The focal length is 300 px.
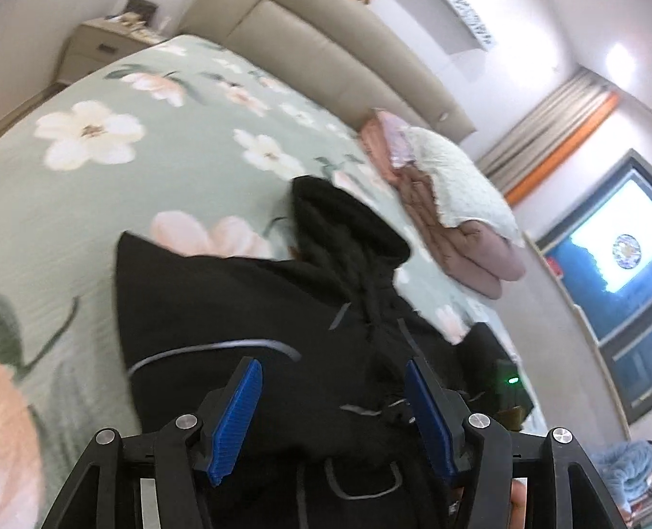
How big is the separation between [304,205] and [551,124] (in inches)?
85.39

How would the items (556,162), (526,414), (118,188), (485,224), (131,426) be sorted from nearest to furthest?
(131,426) < (526,414) < (118,188) < (485,224) < (556,162)

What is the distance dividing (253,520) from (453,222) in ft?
3.25

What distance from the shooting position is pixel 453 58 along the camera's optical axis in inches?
58.44

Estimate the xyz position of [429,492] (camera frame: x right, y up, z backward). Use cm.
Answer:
(12.9, -28.8, -27.4)

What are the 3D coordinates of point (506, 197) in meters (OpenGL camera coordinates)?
(1.281, 0.500, -1.793)

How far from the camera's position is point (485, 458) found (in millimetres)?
55

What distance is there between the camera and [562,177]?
149.6cm

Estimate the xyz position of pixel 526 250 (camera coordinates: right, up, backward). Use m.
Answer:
(1.357, 0.113, -1.673)

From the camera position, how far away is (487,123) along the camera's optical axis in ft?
5.90

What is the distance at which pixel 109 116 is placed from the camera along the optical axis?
1.102 ft

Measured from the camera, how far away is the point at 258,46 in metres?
1.17

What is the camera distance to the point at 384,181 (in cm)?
123.2

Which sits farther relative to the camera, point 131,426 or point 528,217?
point 528,217

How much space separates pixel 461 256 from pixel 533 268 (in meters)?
1.11

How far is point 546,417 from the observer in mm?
1295

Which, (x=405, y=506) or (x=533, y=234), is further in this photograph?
(x=533, y=234)

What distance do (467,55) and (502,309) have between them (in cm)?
175.3

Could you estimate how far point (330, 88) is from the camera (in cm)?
140.2

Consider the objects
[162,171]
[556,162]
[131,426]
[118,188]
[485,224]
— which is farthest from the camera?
[556,162]

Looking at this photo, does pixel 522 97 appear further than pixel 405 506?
Yes

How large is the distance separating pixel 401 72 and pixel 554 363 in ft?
6.56

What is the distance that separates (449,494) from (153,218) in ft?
1.70
